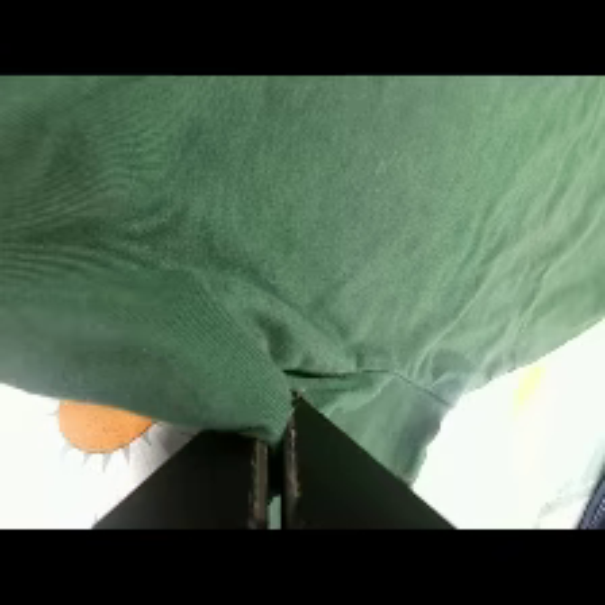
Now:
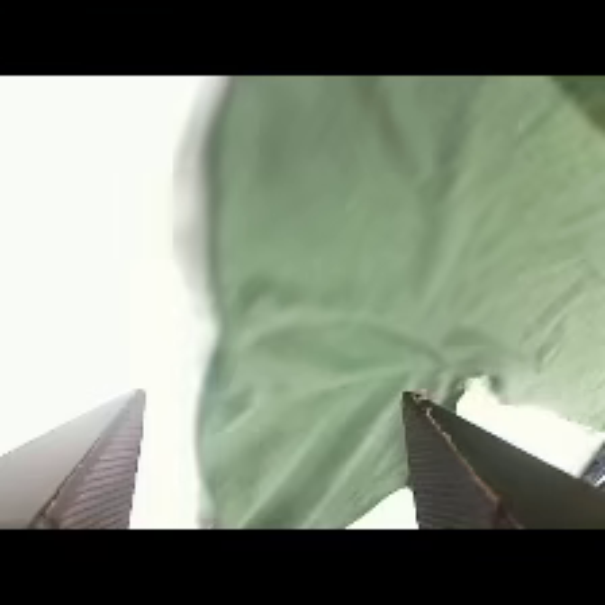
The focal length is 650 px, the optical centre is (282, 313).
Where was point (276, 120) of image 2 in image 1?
out of view
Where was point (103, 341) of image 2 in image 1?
out of view
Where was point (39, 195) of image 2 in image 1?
out of view
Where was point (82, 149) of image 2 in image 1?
out of view
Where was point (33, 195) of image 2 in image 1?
out of view
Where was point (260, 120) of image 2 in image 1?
out of view
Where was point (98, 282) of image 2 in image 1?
out of view
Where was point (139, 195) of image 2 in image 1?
out of view
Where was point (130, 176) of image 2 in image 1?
out of view
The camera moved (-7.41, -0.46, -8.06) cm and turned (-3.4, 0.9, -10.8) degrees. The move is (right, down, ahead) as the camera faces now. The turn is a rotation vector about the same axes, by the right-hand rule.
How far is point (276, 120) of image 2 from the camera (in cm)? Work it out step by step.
In image 1: out of view, so can't triangulate
Estimated depth ≈ 20.6 cm
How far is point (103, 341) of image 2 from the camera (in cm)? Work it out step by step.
In image 1: out of view, so can't triangulate
Estimated depth ≈ 21.9 cm
